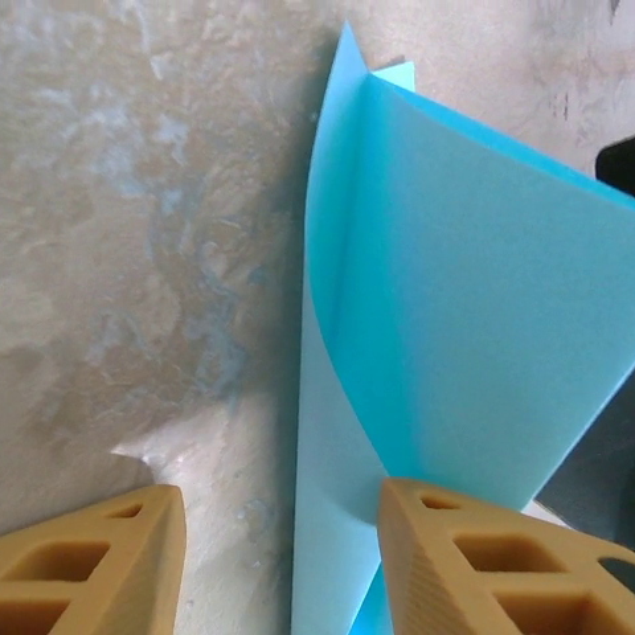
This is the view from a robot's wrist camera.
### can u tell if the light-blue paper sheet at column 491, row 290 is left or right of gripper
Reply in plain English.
Right, judging by the image.

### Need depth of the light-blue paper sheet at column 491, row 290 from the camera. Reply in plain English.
Maybe 3.1 inches.

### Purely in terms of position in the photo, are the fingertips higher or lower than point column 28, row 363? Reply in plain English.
In the photo, the fingertips appear lower than point column 28, row 363.

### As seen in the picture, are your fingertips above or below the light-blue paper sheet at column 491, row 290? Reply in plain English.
The fingertips appear below the light-blue paper sheet at column 491, row 290 in the picture.

